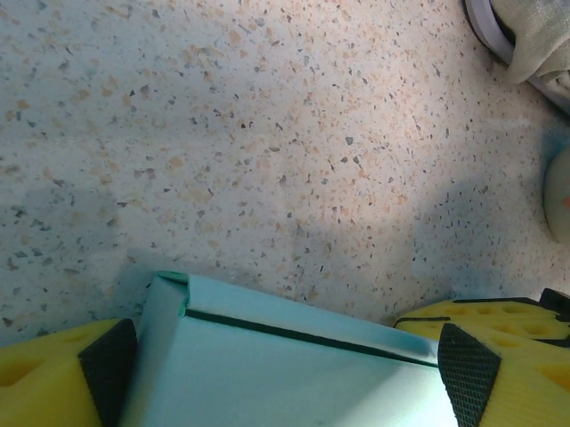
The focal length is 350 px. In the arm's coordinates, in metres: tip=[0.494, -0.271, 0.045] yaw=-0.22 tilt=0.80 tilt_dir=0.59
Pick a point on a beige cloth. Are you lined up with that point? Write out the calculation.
Beige cloth: at (539, 22)
Spot straight below the gripper: (289, 340)
Error right in the picture ~ 0.136 m
Error up in the picture ~ 0.132 m
Picture right, in the arm's axes = (cos(yaw), sin(yaw)) = (cos(-0.22), sin(-0.22)) = (0.976, -0.218)
Picture up, in the arm's axes = (-sin(yaw), cos(yaw)) = (0.218, 0.976)
Move = error right * picture right + error up * picture up = 0.136 * (0.976, -0.218) + 0.132 * (0.218, 0.976) = (0.162, 0.099) m
Goal = tip + move = (0.494, -0.271) + (0.162, 0.099) = (0.656, -0.172) m
Length of the move = sqrt(0.162**2 + 0.099**2) = 0.190 m
Lined up (within 0.02 m)? 0.190 >= 0.02, so no
